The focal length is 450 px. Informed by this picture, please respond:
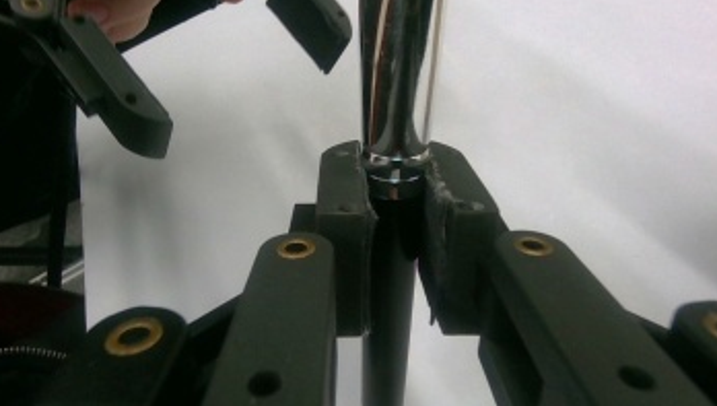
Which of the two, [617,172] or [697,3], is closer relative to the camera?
[617,172]

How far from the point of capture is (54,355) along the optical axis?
24.3 centimetres

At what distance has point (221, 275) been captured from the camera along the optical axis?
22.8cm

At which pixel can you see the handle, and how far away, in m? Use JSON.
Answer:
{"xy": [386, 326], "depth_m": 0.113}

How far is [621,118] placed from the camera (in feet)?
0.714

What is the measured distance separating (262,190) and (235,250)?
4.1 cm

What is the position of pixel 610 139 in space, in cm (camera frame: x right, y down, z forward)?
(11.9, -3.0, 21.1)

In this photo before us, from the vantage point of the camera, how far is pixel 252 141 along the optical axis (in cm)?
29.4

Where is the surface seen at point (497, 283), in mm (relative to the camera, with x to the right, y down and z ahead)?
(23, 13, 75)

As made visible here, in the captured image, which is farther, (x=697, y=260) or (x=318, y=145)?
(x=318, y=145)

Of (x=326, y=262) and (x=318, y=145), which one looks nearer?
(x=326, y=262)

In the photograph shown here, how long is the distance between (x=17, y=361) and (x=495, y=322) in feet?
0.842

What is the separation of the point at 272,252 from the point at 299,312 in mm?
17

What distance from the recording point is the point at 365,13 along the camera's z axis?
0.279 feet

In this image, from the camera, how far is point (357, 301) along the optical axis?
0.282 feet

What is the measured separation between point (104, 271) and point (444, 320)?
0.776ft

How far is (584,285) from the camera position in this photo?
0.219ft

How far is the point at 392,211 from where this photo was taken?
0.327ft
